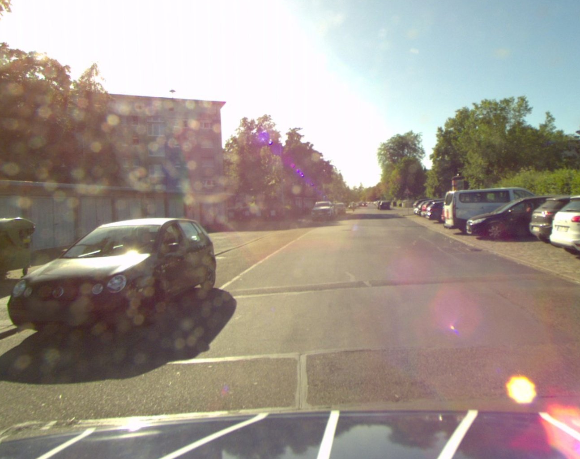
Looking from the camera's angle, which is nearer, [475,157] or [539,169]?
[539,169]

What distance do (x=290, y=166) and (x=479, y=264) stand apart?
151ft

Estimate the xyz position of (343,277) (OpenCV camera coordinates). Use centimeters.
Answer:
(122, 105, 900)

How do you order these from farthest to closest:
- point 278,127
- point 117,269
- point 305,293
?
point 278,127 > point 305,293 > point 117,269

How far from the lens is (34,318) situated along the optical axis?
5161mm

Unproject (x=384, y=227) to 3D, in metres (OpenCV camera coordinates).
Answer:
(5.82, -0.15, 24.10)

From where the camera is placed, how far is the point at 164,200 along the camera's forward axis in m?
28.2

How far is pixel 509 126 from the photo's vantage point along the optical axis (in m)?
32.0

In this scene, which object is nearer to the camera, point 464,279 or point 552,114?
point 464,279

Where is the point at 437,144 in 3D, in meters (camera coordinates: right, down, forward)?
(26.88, -15.39, 70.59)

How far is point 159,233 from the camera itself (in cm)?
679

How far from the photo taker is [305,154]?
53354 mm

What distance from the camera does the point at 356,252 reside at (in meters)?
13.1

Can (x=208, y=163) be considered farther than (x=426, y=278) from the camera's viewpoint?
Yes

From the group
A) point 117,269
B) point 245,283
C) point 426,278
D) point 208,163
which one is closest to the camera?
point 117,269

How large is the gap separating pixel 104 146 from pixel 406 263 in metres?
46.1

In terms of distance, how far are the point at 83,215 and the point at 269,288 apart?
15551mm

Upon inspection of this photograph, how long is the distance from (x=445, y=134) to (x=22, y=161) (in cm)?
6080

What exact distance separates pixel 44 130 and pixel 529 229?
112ft

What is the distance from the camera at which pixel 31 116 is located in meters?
31.6

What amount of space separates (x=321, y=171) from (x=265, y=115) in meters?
13.0

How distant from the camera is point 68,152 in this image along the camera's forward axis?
1528 inches

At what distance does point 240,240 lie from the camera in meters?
20.5
